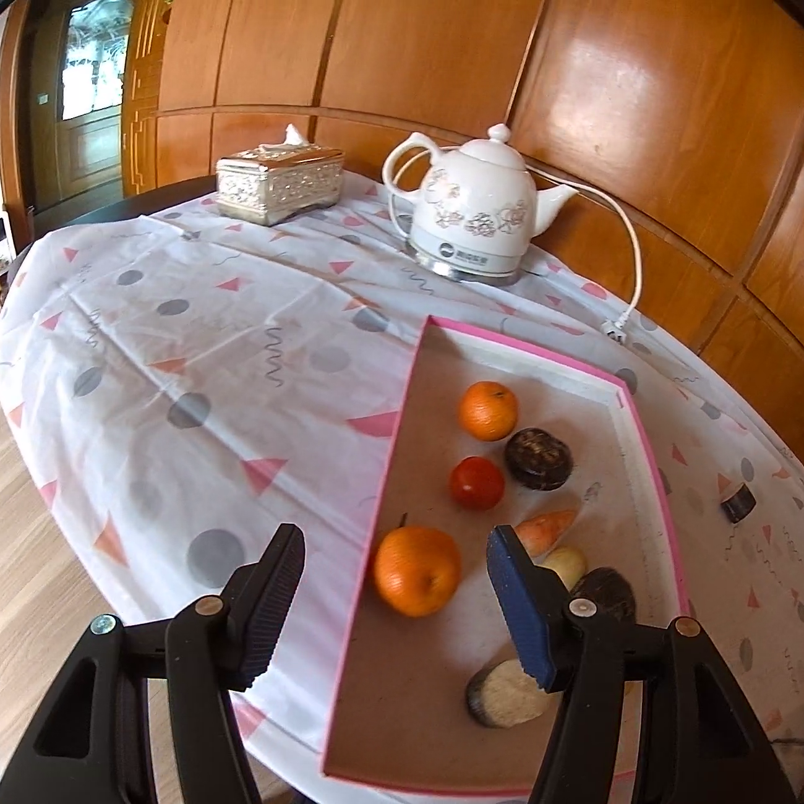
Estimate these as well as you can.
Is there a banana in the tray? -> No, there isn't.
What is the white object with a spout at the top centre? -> Kettle
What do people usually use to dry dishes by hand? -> A dish towel
How do the large orange at x=417, y=579 and the carrot at x=545, y=530 compare, which is closer to the camera? -> The large orange.
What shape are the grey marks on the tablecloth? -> Many of the grey marks are round dots.
Looking at the picture, what's the actual width of the tomato at x=476, y=482? No need to be exact. -> ~3 cm.
